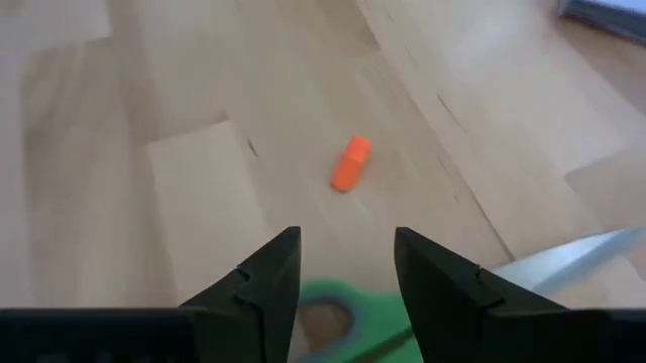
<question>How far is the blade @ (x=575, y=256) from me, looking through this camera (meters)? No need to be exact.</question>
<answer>Roughly 0.13 meters from the viewpoint.</answer>
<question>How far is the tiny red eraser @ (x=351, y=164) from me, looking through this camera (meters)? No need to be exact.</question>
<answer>Roughly 0.14 meters from the viewpoint.</answer>
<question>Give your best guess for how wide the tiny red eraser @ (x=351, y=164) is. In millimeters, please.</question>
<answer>Roughly 12 millimeters.</answer>
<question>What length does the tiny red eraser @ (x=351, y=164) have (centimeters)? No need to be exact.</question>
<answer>I'd guess 3 centimeters.</answer>
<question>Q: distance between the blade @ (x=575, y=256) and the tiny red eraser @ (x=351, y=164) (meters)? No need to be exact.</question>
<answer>Just about 0.10 meters.</answer>
